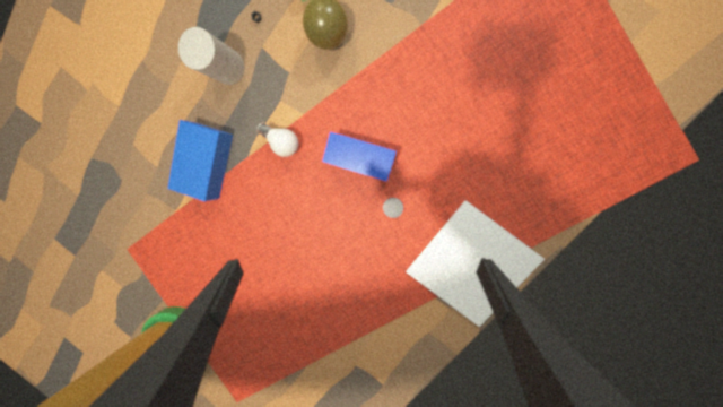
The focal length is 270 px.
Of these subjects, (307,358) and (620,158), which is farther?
(307,358)

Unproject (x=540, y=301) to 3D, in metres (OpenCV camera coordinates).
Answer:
(0.723, 0.395, 1.080)

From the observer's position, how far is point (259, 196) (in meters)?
0.33

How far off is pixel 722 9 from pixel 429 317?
15.75 inches

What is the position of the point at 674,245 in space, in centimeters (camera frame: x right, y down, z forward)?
(115.4, 15.6, 98.4)

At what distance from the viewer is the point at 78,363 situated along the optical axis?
0.41 m

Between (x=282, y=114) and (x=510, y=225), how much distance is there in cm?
28.2

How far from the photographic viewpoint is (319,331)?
0.34 meters

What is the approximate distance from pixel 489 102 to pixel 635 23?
5.57 inches

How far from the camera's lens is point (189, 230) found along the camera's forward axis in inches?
13.58

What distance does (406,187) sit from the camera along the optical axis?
0.983ft

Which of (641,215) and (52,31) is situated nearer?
(52,31)

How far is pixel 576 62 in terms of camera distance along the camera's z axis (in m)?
0.26

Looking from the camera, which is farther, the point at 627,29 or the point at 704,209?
the point at 704,209

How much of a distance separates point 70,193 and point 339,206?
0.37m

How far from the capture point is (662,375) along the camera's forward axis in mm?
1059

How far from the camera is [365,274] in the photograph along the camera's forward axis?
1.054 ft
